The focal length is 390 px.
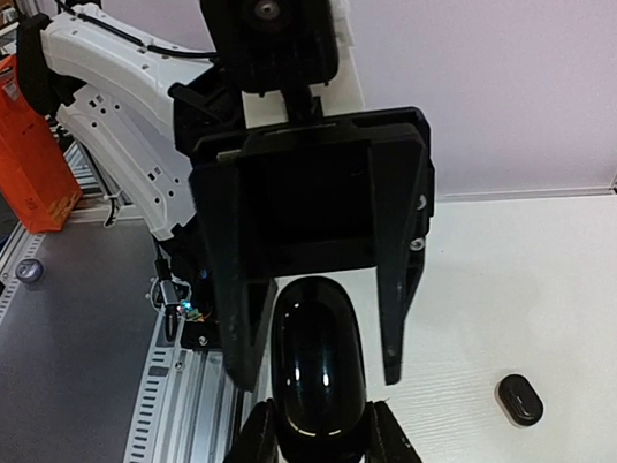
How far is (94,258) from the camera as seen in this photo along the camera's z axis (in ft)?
2.050

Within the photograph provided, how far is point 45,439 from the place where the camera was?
403 mm

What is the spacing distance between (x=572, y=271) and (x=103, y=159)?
641 millimetres

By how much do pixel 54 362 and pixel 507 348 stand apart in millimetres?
636

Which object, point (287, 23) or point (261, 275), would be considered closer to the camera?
point (287, 23)

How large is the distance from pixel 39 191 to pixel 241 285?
708 millimetres

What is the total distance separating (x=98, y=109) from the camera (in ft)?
1.181

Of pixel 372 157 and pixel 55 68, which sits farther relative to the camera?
pixel 55 68

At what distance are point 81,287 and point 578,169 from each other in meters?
0.934

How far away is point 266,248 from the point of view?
17.1 cm

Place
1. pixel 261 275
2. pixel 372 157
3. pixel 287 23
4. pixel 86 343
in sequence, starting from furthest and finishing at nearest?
pixel 86 343, pixel 261 275, pixel 372 157, pixel 287 23

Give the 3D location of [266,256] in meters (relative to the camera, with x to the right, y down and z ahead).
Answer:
(-0.018, 0.011, 0.171)

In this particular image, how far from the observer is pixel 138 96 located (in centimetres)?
28.0

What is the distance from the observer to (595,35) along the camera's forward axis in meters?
0.441

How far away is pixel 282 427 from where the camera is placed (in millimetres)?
83

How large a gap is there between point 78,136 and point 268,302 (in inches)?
13.48

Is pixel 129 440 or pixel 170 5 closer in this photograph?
pixel 129 440

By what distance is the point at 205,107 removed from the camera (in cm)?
25.5

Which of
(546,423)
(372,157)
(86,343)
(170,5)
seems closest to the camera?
(372,157)

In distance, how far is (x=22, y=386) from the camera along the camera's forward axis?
18.08 inches

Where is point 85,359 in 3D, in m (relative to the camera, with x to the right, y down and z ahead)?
(-0.323, 0.189, 0.488)

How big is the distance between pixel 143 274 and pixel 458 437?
1.656ft

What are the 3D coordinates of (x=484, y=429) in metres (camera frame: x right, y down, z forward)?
(0.195, 0.224, 0.373)
